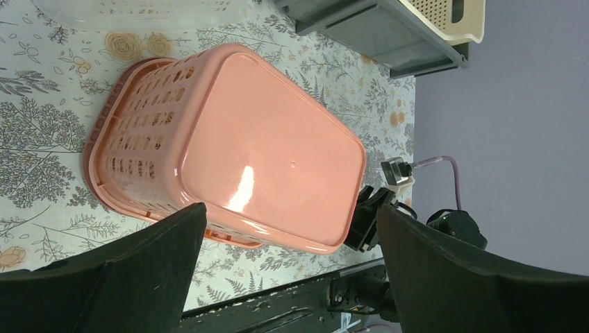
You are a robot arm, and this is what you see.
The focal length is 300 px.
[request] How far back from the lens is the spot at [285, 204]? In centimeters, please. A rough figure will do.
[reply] Approx. 29 cm.
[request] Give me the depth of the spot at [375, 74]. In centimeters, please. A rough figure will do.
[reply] Approx. 70 cm.
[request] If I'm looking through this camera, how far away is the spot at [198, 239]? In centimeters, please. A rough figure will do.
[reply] Approx. 14 cm.
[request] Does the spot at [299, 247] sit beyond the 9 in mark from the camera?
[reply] Yes.
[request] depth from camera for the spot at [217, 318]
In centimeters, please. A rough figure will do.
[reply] Approx. 44 cm.
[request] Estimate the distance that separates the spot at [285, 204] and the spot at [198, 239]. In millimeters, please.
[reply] Approx. 154 mm.
